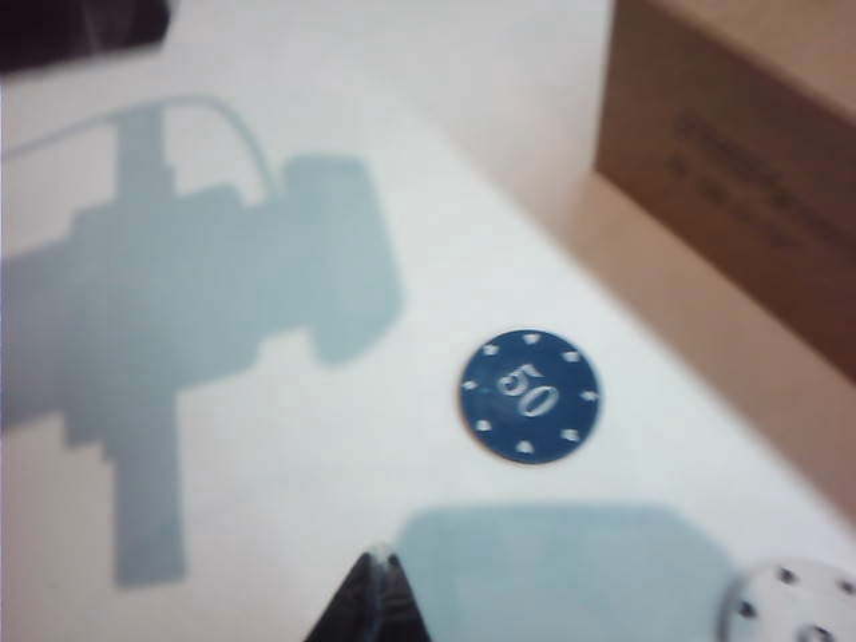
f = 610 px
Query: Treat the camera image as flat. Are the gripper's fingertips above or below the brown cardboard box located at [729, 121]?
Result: below
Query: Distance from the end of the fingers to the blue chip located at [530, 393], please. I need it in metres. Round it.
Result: 0.08
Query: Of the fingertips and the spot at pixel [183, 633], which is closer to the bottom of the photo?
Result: the spot at pixel [183, 633]
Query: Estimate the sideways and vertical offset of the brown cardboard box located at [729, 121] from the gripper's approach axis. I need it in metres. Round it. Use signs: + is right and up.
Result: 0.08, 0.05
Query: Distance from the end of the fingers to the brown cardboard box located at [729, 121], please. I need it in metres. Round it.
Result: 0.12
